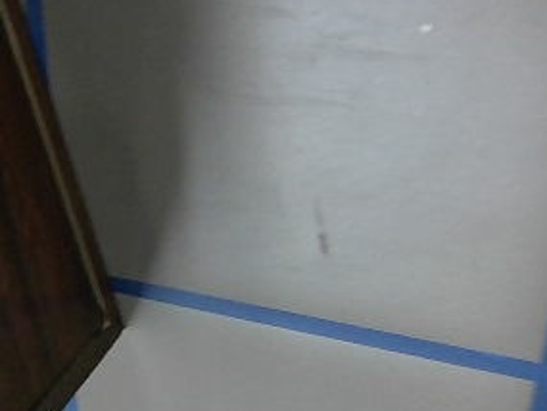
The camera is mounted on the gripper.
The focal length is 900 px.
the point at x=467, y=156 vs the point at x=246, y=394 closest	the point at x=467, y=156
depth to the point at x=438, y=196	36 centimeters
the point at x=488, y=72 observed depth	33 centimeters
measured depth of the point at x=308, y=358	41 centimeters
